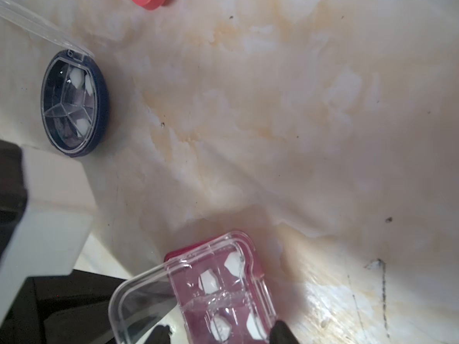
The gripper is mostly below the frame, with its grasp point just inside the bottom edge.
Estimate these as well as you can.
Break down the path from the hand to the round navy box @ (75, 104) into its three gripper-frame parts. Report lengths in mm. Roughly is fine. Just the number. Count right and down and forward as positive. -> -115, -56, 146
